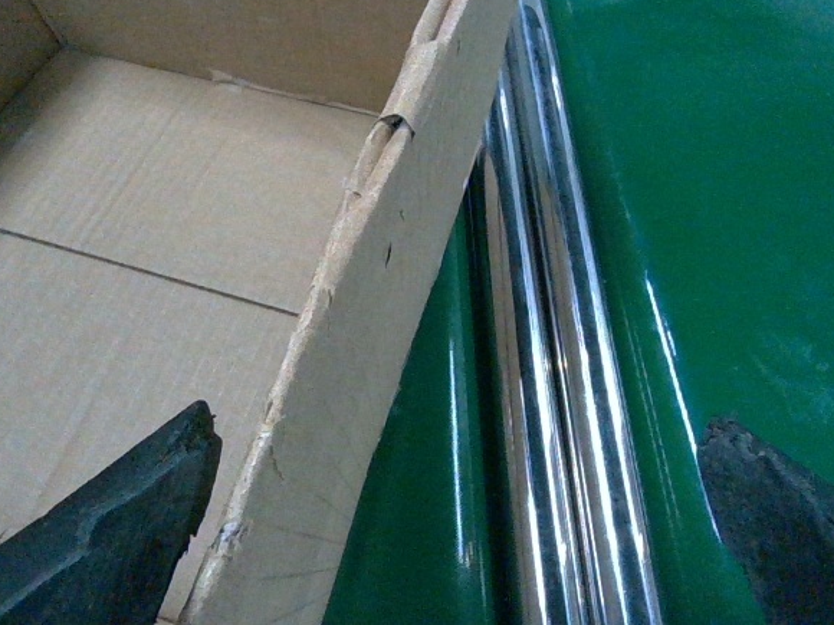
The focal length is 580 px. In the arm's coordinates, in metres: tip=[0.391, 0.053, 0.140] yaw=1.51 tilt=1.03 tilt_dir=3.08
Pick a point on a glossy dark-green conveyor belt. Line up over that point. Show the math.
Glossy dark-green conveyor belt: at (705, 46)
Going straight down, the gripper lands at: (423, 538)
Error right in the image ≈ 0.208 m
Error up in the image ≈ 0.341 m
Image right, in the arm's axes = (cos(yaw), sin(yaw)) = (cos(1.51), sin(1.51)) = (0.061, 0.998)
Image up, in the arm's axes = (-sin(yaw), cos(yaw)) = (-0.998, 0.061)
Move = error right · image right + error up · image up = 0.208 · (0.061, 0.998) + 0.341 · (-0.998, 0.061) = (-0.328, 0.228) m
New position = tip + move = (0.391, 0.053) + (-0.328, 0.228) = (0.063, 0.281) m
Length of the move = √((-0.328)² + 0.228²) = 0.399 m
Lined up before moving (within 0.02 m)? 0.399 ≥ 0.02, so no
